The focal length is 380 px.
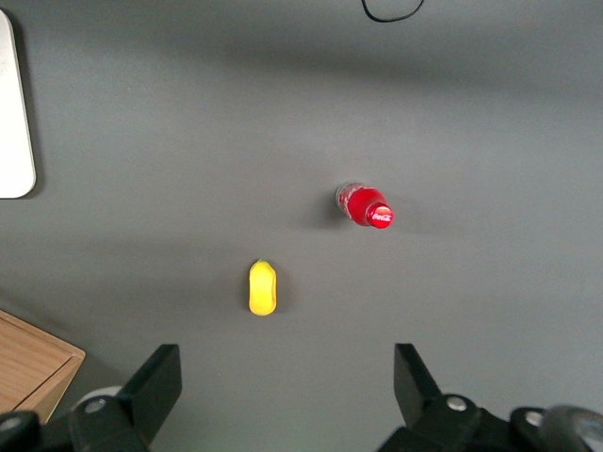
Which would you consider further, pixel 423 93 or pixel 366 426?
pixel 366 426

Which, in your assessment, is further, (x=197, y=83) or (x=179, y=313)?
(x=179, y=313)

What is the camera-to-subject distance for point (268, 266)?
1.924 ft

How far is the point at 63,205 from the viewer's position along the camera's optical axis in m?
0.573

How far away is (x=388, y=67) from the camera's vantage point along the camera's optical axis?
1.864 ft

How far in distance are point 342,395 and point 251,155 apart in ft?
1.489

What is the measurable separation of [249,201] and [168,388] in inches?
18.59

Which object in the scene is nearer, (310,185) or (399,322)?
(310,185)

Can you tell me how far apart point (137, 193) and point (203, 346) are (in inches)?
10.87

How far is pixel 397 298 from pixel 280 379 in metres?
0.250

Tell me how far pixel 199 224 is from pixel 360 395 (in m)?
0.418

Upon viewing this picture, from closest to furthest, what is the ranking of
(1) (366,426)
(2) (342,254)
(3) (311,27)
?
(3) (311,27) < (2) (342,254) < (1) (366,426)

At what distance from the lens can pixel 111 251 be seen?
1.946 ft

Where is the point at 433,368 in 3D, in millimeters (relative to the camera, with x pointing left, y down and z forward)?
(-239, 275, 710)

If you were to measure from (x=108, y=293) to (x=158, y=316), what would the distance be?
87mm

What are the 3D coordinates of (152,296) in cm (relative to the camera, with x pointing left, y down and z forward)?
(25.4, 11.9, 61.3)

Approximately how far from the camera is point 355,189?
51.5 centimetres

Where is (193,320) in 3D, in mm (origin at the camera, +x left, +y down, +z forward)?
(190, 163, 627)

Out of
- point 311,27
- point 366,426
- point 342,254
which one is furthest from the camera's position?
point 366,426

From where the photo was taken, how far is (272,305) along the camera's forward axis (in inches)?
23.10

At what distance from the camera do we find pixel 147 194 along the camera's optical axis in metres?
0.578

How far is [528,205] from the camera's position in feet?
2.053

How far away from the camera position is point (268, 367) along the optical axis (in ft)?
2.144
